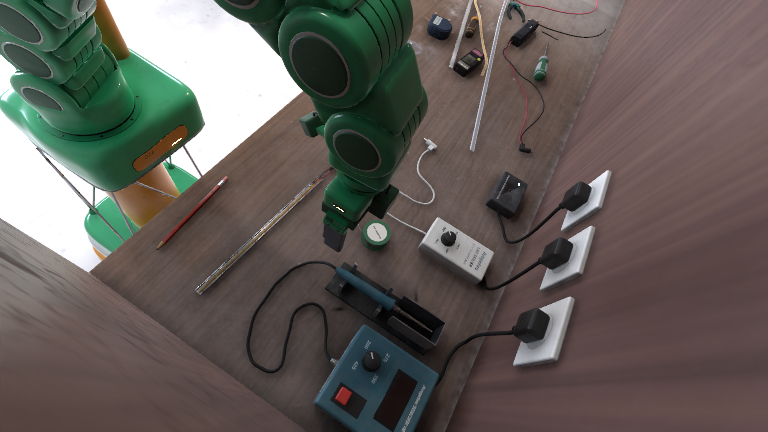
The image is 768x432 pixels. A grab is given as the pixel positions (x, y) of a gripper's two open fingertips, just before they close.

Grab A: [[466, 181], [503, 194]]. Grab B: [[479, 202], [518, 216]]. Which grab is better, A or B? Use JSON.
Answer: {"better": "B", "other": "finger_hits_object"}

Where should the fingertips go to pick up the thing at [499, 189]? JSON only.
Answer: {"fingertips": [[481, 201], [516, 215]]}

